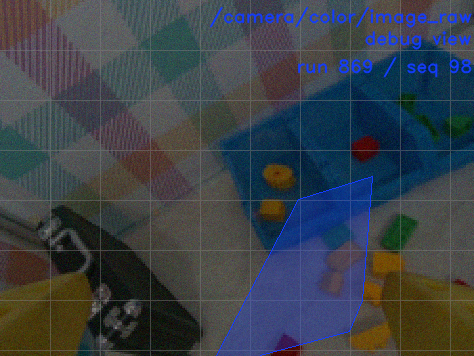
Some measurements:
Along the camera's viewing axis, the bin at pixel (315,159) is 49.6cm out.
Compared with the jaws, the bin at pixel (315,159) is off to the right.
